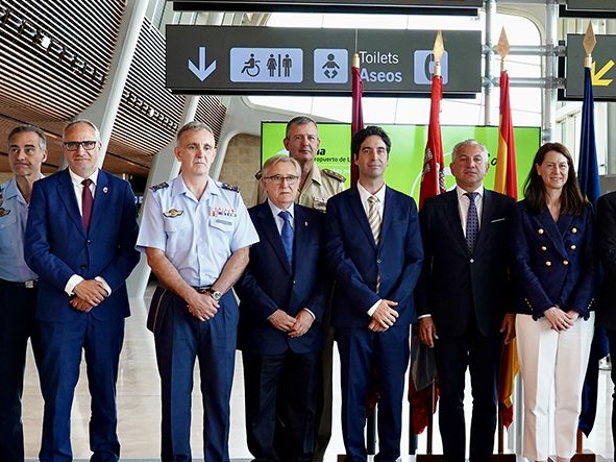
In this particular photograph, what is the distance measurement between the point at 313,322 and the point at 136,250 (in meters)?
0.82

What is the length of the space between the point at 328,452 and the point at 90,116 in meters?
9.72

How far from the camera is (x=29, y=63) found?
1114 cm

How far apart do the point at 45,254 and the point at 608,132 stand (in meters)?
16.8

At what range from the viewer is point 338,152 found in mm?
7266

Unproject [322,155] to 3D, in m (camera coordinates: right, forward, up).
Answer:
(0.12, 7.22, 0.55)

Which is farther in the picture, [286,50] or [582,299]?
[286,50]

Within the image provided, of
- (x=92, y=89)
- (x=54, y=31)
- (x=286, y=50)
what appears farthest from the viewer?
(x=92, y=89)

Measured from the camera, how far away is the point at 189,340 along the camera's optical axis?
402 centimetres

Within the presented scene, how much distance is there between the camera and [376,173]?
4.17 metres

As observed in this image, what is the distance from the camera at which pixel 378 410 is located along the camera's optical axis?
4.18 metres

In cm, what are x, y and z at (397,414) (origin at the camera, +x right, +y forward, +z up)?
(39, 412, -78)

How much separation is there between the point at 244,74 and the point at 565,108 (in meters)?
19.5

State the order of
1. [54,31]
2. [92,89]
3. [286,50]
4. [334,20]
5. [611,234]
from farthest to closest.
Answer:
1. [334,20]
2. [92,89]
3. [54,31]
4. [286,50]
5. [611,234]

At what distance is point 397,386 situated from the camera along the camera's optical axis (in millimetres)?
4130

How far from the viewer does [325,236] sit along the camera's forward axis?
4.17 m

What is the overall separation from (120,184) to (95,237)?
0.92 ft

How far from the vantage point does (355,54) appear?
5.21 meters

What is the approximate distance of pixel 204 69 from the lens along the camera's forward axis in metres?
5.82

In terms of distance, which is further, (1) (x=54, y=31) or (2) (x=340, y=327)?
(1) (x=54, y=31)

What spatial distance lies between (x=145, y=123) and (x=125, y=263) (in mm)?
14954

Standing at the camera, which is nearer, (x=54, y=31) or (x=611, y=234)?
(x=611, y=234)

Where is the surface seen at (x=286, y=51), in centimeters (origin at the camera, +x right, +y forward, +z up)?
(-12, 574, 104)
